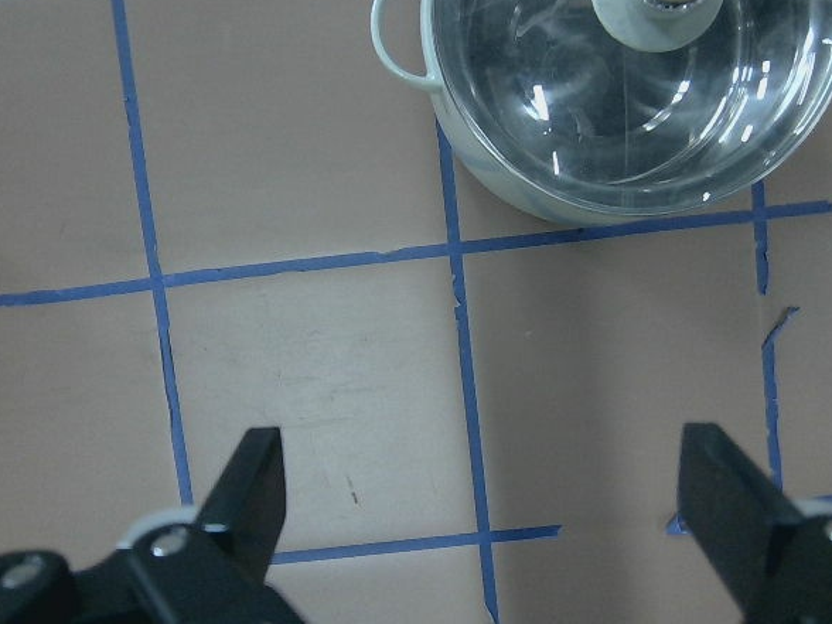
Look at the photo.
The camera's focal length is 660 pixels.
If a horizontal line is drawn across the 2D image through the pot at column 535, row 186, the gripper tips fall below it.
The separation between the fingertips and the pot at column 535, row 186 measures 24.4 centimetres.
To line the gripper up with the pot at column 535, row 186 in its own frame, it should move 4.2 centimetres right and 4.7 centimetres up.
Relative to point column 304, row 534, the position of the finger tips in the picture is higher.
